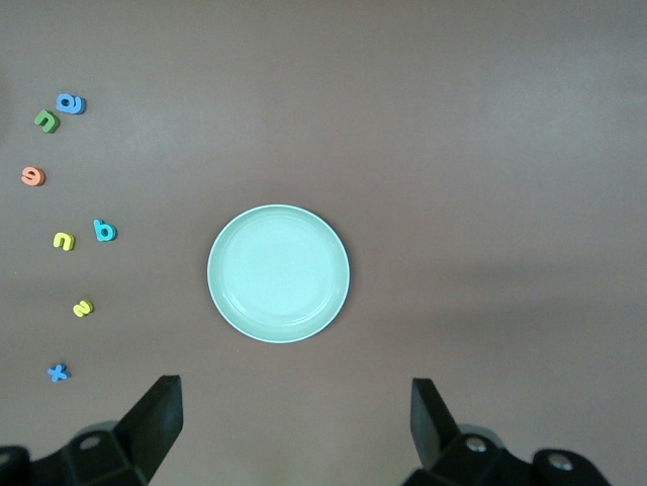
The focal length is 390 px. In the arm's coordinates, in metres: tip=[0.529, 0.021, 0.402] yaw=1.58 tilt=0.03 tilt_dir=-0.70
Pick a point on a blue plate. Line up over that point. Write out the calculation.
Blue plate: pixel (277, 267)
Where the gripper would land: (320, 248)
Offset right in the picture: about -0.062 m
Offset up in the picture: about -0.027 m
Picture right, in the arm's axes = (cos(yaw), sin(yaw)) = (cos(1.58), sin(1.58)) = (-0.009, 1.000)
Picture up, in the arm's axes = (-sin(yaw), cos(yaw)) = (-1.000, -0.009)
Move = offset right * picture right + offset up * picture up = -0.062 * (-0.009, 1.000) + (-0.027) * (-1.000, -0.009) = (0.028, -0.062) m
Goal = tip + move = (0.529, 0.021) + (0.028, -0.062) = (0.557, -0.041) m
Distance to move = sqrt(0.028^2 + (-0.062)^2) = 0.068 m
Already lined up (within 0.02 m)? 0.068 >= 0.02, so no
